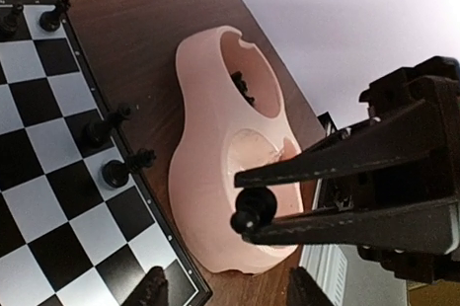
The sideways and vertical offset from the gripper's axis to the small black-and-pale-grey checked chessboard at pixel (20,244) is 0.11 meters to the left and 0.04 meters down.
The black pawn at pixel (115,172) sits 0.14 meters from the gripper's fingertips.
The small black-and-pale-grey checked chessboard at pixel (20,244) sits 0.13 meters from the gripper's fingertips.
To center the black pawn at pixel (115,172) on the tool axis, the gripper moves 0.07 meters to the left and 0.04 meters down.
